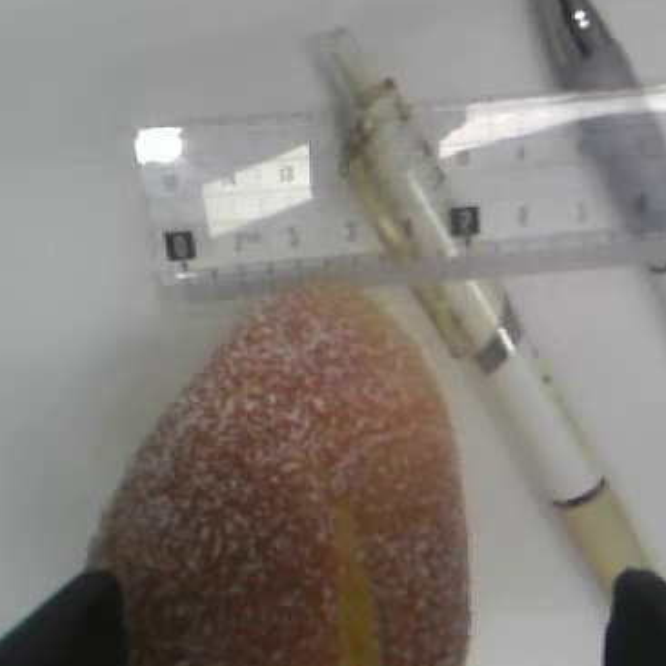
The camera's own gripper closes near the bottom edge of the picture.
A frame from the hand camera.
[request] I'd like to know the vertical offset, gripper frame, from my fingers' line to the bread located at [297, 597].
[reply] Shift 9mm up to line up.
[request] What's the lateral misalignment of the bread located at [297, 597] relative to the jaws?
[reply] 9mm left to line up with the bread located at [297, 597].
